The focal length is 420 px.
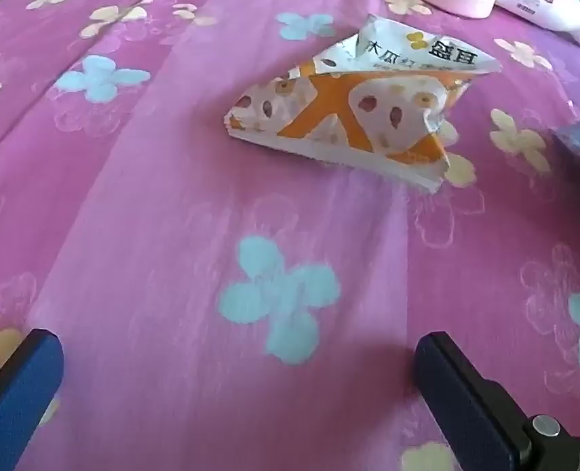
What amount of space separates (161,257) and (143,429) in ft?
0.174

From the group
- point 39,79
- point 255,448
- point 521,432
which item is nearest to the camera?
point 521,432

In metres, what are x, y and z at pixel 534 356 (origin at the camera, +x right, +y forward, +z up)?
(0.083, 0.119, -0.040)

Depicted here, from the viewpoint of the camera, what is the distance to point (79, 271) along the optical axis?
0.391 ft

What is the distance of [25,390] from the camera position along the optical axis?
3.06 inches

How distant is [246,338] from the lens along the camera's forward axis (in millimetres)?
114

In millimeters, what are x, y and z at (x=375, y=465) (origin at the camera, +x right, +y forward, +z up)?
(24, 98, -61)

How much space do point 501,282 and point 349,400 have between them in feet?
0.226

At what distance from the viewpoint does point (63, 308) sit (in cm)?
11.2

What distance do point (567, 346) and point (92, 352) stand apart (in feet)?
0.511

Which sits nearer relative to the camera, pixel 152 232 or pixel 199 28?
pixel 152 232

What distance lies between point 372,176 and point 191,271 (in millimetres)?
75

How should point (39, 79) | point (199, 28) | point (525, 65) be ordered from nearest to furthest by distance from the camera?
1. point (39, 79)
2. point (199, 28)
3. point (525, 65)

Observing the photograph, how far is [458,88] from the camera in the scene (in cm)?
11.7

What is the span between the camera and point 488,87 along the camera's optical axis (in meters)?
0.202

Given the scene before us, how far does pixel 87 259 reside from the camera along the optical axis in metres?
0.122

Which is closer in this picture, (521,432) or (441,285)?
(521,432)

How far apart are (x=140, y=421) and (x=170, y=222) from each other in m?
0.065

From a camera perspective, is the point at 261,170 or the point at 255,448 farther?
the point at 261,170

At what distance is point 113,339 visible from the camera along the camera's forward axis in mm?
109

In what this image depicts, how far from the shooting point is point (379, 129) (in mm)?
120

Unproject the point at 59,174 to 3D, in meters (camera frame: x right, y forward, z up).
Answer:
(-0.087, 0.140, 0.023)

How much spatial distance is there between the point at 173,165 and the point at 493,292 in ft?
0.402
